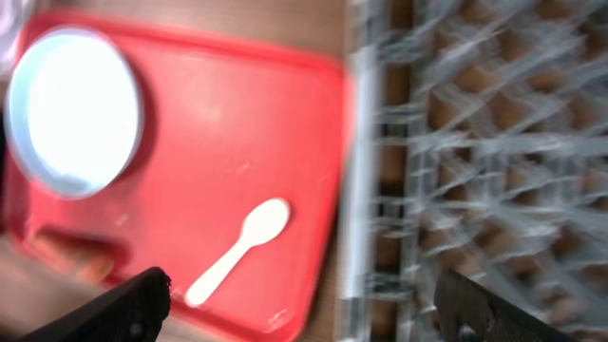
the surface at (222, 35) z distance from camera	32.0 centimetres
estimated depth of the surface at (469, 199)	26.1 centimetres
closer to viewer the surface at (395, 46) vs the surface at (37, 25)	the surface at (395, 46)
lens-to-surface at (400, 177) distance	27.8 centimetres
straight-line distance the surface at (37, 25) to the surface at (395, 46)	41.5 centimetres
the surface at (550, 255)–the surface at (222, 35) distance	36.3 centimetres
